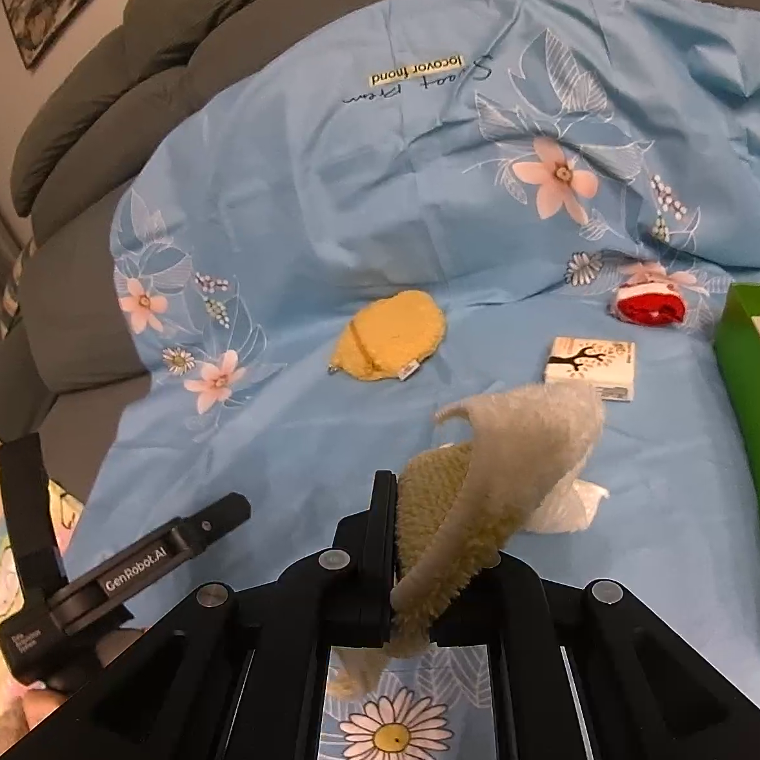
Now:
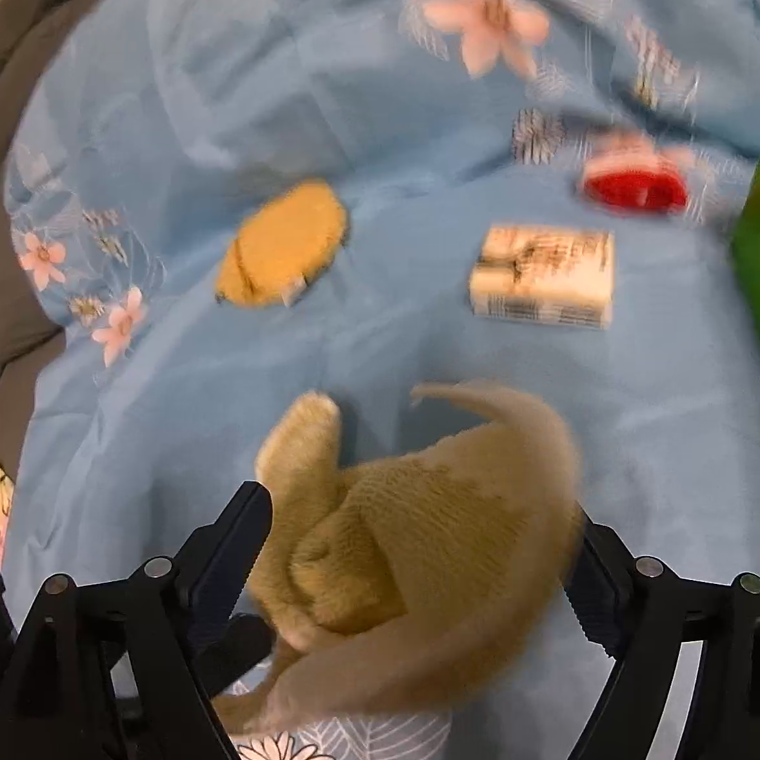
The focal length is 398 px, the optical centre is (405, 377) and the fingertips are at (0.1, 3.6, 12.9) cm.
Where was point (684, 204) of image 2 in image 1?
[684, 316]
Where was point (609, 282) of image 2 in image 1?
[632, 372]
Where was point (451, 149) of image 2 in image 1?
[521, 273]
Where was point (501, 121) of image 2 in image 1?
[558, 256]
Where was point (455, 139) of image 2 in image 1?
[524, 266]
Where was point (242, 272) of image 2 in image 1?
[363, 352]
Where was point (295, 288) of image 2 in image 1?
[409, 368]
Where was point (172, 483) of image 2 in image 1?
[287, 513]
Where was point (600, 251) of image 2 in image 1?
[627, 352]
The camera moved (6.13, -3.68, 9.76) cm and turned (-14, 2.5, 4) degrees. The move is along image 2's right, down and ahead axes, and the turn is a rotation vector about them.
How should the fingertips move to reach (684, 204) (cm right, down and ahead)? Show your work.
In image 1: (684, 316)
Lens distortion: too large to triangulate
Depth by eye ≈ 18.1 cm
Right of the camera ≈ 17.0 cm
Down from the camera ≈ -10.5 cm
From the fingertips = (right, down, depth) - fingertips = (17.0, -10.5, 18.1) - (0.1, 3.6, 12.9) = (16.9, -14.1, 5.2) cm
Between the fingers? no
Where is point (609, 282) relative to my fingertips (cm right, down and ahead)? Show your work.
In image 1: (632, 372)
Lens distortion: too large to triangulate
Depth by eye ≈ 17.1 cm
Right of the camera ≈ 9.9 cm
Down from the camera ≈ -4.6 cm
From the fingertips = (right, down, depth) - fingertips = (9.9, -4.6, 17.1) - (0.1, 3.6, 12.9) = (9.8, -8.2, 4.2) cm
Between the fingers? no
